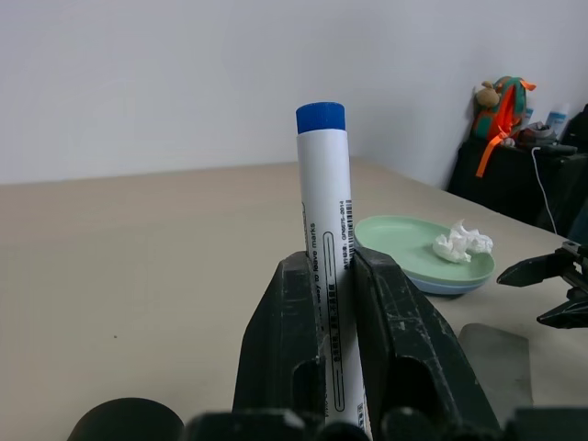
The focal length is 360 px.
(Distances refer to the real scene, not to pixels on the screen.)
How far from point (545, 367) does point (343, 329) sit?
0.330m

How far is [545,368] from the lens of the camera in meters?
0.319

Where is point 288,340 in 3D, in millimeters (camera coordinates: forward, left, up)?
(61, 1, -20)

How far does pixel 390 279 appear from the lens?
0.076m

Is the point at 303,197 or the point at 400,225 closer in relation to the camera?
the point at 303,197

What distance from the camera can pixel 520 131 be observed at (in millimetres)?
1251

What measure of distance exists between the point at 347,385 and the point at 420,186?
80.2 centimetres

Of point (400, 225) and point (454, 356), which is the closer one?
point (454, 356)

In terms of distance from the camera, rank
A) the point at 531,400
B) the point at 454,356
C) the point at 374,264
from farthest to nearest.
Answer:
1. the point at 531,400
2. the point at 374,264
3. the point at 454,356

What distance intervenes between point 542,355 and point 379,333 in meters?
0.363

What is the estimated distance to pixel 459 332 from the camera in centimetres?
34.9

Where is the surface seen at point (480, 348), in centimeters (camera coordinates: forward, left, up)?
(31.7, -16.4, -11.2)

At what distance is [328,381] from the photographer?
0.093 meters

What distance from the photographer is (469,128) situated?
1.250 m

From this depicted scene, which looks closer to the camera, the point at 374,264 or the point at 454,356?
the point at 454,356

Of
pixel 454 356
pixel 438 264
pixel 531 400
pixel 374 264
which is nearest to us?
pixel 454 356

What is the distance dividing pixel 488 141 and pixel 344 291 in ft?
4.429

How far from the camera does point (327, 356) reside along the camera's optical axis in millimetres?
92

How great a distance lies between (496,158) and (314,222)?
134.0 centimetres

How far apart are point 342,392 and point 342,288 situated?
27 mm

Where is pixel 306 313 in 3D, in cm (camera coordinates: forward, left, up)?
(6.7, -0.2, -1.7)

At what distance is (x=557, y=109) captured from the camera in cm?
144.0

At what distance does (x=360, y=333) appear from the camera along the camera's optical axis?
0.083 meters
